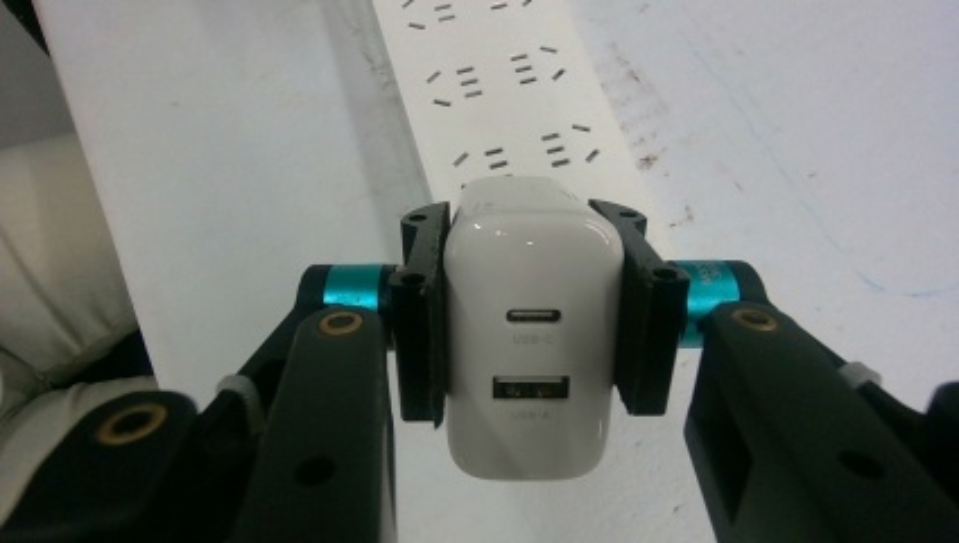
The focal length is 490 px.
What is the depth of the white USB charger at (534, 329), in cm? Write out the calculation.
Real size ≈ 3.2 cm
Endpoints: (450, 328), (617, 330)
Apparent size = √((617 - 450)² + (330 - 328)²) = 167 px
Distance from the camera = focal length · real size / apparent size = 490 · 3.2 / 167 = 9.4 cm
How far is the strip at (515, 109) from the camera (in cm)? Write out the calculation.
Real size ≈ 8.4 cm
Endpoints: (416, 139), (598, 84)
Apparent size = √((598 - 416)² + (139 - 84)²) = 190 px
Distance from the camera = focal length · real size / apparent size = 490 · 8.4 / 190 = 21.7 cm
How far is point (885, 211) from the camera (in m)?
0.24
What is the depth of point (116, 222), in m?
0.22
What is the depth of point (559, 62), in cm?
22.0
